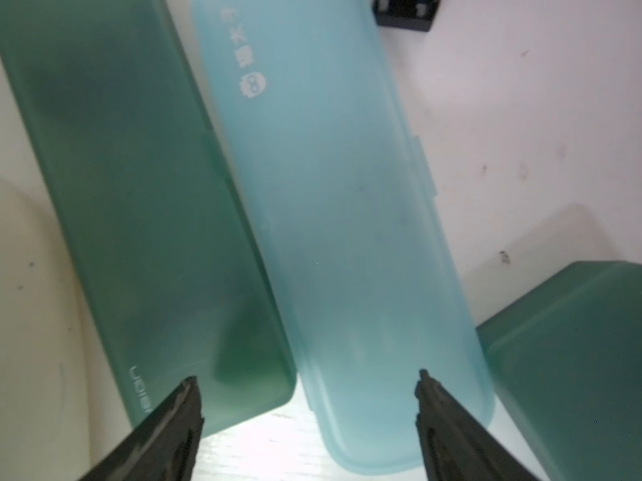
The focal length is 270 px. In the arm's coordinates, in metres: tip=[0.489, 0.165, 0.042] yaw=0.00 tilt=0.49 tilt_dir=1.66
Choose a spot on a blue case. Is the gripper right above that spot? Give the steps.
Blue case: at (333, 233)
Going straight down, the gripper lands at: (306, 368)
Gap right in the picture ≈ 0.011 m
Gap up in the picture ≈ 0.053 m
Picture right, in the arm's axes = (cos(yaw), sin(yaw)) = (cos(0.00), sin(0.00)) = (1.000, 0.000)
Picture up, in the arm's axes = (-sin(yaw), cos(yaw)) = (0.000, 1.000)
Move = gap right × picture right + gap up × picture up = 0.011 × (1.000, 0.000) + 0.053 × (0.000, 1.000) = (0.011, 0.053) m
Goal = tip + move = (0.489, 0.165) + (0.011, 0.053) = (0.500, 0.218) m
Length of the move = √(0.011² + 0.053²) = 0.054 m
Lined up (within 0.02 m)? 0.054 ≥ 0.02, so no
